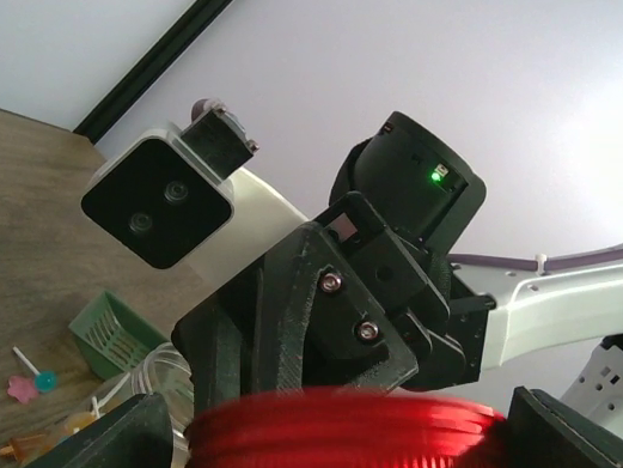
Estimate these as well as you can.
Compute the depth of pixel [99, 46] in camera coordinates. I'd estimate 72.0 centimeters.
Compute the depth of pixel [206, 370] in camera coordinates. I'd estimate 13.4 centimeters.
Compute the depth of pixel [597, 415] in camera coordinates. I'd estimate 37.8 centimeters.
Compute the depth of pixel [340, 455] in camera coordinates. I'd estimate 6.4 centimeters.
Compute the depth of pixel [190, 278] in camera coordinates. I'd estimate 69.5 centimeters.
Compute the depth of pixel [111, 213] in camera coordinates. I'd estimate 17.1 centimeters.
